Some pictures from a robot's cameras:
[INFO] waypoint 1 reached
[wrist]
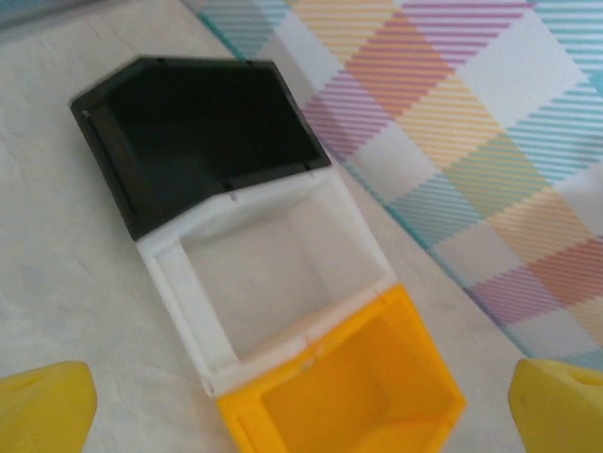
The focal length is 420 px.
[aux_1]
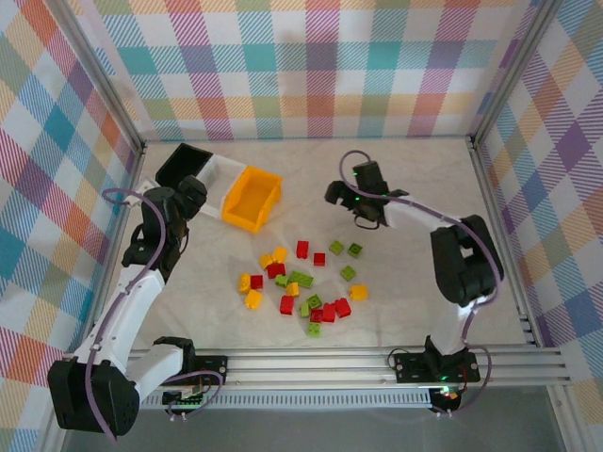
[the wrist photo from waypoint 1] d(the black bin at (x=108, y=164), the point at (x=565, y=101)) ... 43.4 centimeters
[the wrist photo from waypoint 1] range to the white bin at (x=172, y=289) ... 28.9 centimeters
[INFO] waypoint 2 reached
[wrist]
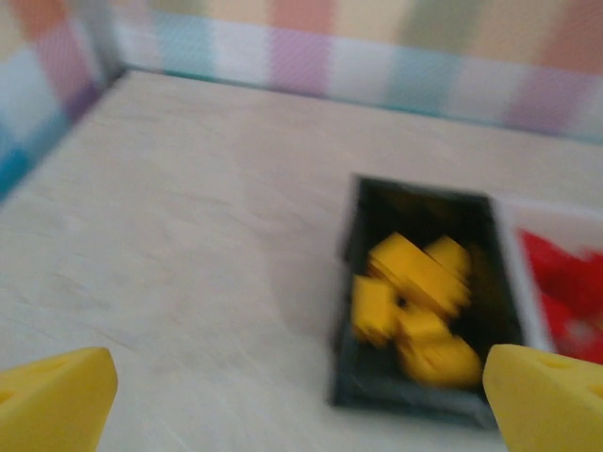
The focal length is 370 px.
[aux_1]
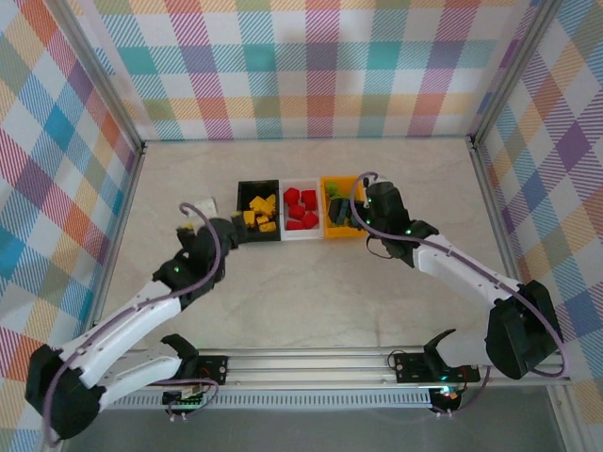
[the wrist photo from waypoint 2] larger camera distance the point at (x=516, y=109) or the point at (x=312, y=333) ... the point at (x=516, y=109)
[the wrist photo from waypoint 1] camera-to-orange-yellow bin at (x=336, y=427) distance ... 35.8 centimeters
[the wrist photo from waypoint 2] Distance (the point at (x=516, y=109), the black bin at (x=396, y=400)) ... 46.6 centimeters
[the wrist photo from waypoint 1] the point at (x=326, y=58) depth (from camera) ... 48.8 centimeters
